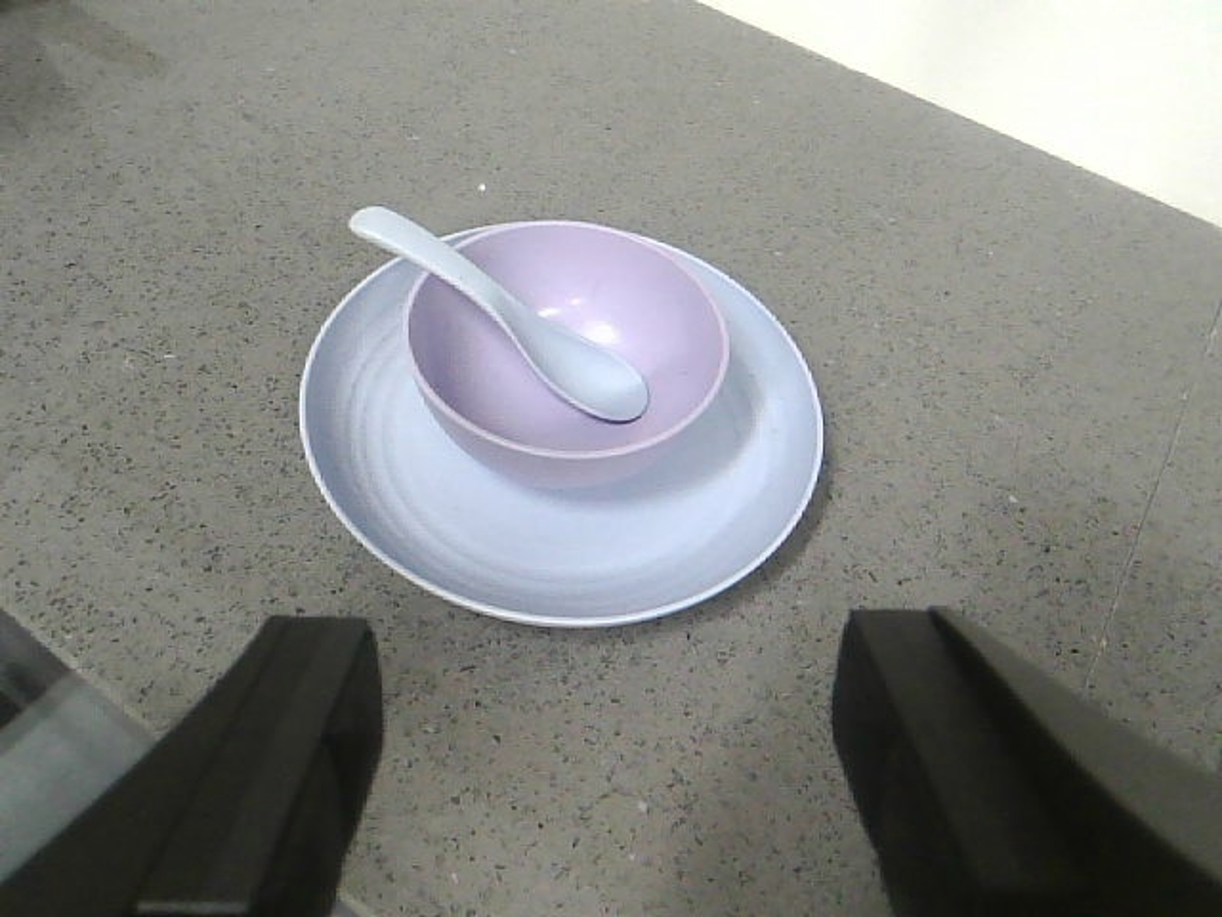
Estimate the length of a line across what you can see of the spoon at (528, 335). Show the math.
Real size: about 14.9 cm
Opposite edges: (351, 217), (642, 411)
Apparent size = sqrt((642 - 351)^2 + (411 - 217)^2) = 350 px
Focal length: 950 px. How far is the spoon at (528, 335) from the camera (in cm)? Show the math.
Distance from the camera = focal length * real size / apparent size = 950 * 14.9 / 350 = 40.4 cm
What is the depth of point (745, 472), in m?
0.418
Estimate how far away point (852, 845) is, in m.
0.329
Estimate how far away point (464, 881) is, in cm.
30.7
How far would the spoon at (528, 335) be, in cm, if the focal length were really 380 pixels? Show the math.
Distance from the camera = focal length * real size / apparent size = 380 * 14.9 / 350 = 16.2 cm
